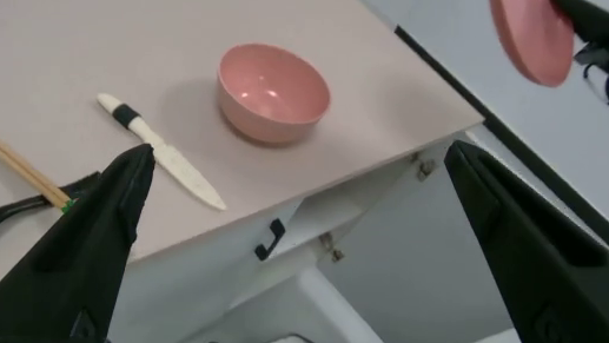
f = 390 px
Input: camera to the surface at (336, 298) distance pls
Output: Around 1.231 metres.
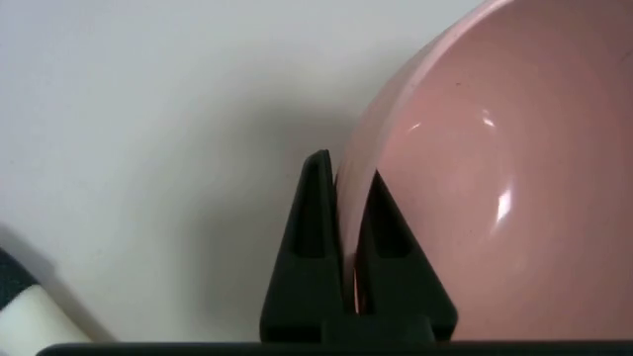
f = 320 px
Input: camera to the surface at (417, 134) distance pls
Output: Around 0.136 metres.
